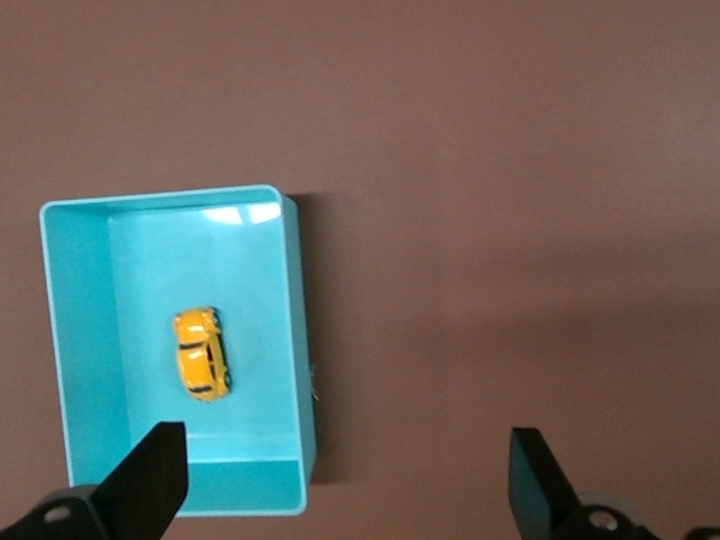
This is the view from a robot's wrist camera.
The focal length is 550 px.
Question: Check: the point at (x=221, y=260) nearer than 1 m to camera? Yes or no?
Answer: yes

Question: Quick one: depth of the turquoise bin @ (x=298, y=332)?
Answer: 0.567 m

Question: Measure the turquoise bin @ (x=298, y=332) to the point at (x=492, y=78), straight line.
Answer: 0.338 m

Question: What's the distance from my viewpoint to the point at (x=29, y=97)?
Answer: 0.638 m

